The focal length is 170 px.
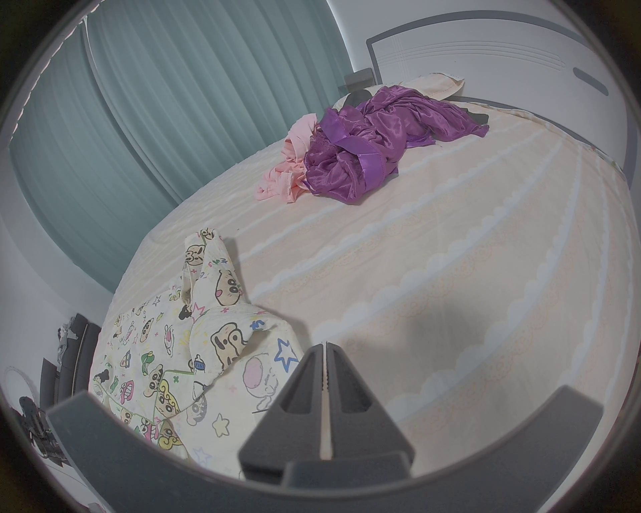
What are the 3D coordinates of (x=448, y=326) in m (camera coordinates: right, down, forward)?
(0.096, 0.051, 0.105)

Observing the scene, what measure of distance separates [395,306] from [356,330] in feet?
0.121

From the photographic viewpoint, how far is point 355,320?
0.135 metres

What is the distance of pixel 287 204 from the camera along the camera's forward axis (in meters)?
0.295

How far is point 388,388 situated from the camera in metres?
0.096

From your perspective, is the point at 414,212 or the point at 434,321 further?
the point at 414,212

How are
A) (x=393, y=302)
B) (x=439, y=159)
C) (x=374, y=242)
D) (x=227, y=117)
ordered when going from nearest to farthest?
(x=393, y=302)
(x=374, y=242)
(x=439, y=159)
(x=227, y=117)

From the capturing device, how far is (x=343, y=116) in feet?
0.881

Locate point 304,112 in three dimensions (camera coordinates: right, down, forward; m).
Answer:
(-0.122, -1.128, 1.098)

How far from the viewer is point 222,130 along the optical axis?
97.1 centimetres

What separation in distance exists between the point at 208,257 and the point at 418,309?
0.804 feet

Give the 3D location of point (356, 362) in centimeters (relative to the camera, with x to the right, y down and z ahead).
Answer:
(2.7, 7.8, 11.4)

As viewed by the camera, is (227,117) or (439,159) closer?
(439,159)

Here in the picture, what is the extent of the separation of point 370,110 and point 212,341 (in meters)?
0.467

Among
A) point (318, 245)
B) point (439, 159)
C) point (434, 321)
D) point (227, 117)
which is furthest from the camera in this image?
point (227, 117)

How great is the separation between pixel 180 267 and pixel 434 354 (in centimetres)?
45.2

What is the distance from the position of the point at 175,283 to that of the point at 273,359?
28.9 centimetres

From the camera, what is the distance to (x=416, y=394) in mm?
86

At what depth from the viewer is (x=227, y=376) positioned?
0.131 meters

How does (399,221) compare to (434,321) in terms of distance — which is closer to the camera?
(434,321)

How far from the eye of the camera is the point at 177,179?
103.9cm

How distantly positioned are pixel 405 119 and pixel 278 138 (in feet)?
3.971

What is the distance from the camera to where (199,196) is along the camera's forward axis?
70.7cm
